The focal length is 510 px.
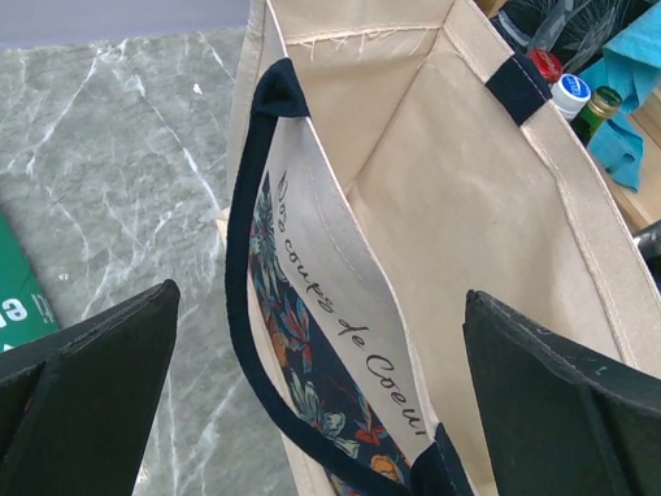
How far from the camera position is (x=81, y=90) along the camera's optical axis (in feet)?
1.724

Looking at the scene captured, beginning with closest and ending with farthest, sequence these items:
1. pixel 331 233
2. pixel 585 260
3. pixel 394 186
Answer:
pixel 331 233 < pixel 585 260 < pixel 394 186

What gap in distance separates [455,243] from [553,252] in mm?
95

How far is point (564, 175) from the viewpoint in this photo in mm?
290

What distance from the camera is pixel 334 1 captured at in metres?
0.297

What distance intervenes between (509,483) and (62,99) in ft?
1.802

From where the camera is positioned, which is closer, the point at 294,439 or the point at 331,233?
the point at 331,233

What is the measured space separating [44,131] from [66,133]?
1.9 cm

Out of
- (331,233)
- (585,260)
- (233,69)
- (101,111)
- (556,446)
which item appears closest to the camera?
(556,446)

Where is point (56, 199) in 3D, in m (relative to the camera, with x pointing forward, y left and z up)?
(0.462, 0.249, 0.044)

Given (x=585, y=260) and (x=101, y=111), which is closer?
(x=585, y=260)

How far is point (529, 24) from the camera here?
41.9cm

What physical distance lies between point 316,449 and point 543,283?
16.8cm

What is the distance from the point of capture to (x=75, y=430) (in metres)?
0.095

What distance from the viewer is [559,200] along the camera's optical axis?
29.4 centimetres

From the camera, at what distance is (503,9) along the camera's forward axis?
17.09 inches

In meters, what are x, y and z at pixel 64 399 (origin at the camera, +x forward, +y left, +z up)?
(0.090, 0.047, -0.027)

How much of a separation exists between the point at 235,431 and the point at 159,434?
0.058 metres

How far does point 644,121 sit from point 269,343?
2.177ft

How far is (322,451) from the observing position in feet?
0.861

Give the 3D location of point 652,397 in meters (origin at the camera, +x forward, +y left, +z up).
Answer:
(0.071, -0.046, -0.021)

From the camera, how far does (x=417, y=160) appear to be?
40.8 cm

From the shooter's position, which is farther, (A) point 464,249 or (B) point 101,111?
(B) point 101,111
